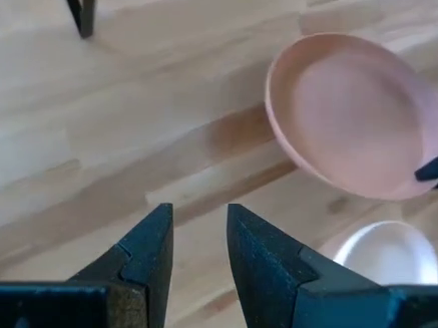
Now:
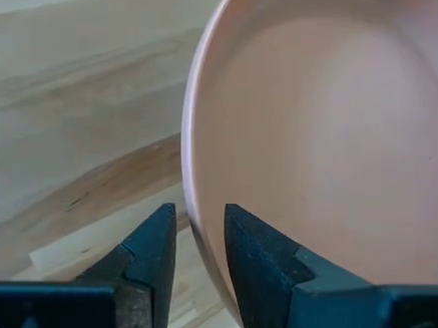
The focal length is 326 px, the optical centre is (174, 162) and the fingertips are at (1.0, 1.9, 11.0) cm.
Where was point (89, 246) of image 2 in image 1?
[189, 193]
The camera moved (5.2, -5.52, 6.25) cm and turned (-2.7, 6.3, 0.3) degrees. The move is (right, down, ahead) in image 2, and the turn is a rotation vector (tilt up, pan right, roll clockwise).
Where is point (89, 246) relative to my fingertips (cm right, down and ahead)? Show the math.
Same point in image 1: (189, 193)
Lens distortion: small
With the camera's turn undone = (189, 193) rotated by (2.7, -6.3, -0.3) degrees = (153, 178)
Disparity in y = 178 − 246 = -68 px
Pixels from centre = 178 − 162 = 16 px
Depth = (focal length × move down − pixels from centre × move ahead) / disparity = (326 × (-5.52) − 16 × 6.25) / (-68) = (-1799.52 − 100) / (-68) = -1899.52 / (-68) = 27.9 cm
Right of the camera = (x − centre x) × depth / focal length = (89 − 174) × 27.9 / 326 = -7.3 cm
Down from the camera = (y − centre y) × depth / focal length = (246 − 162) × 27.9 / 326 = 7.2 cm
Offset = (right, down, depth) − fingertips = (-7.3, 7.2, 27.9) − (1.0, 1.9, 11.0) = (-8.3, 5.3, 16.9) cm
Between the fingers? no
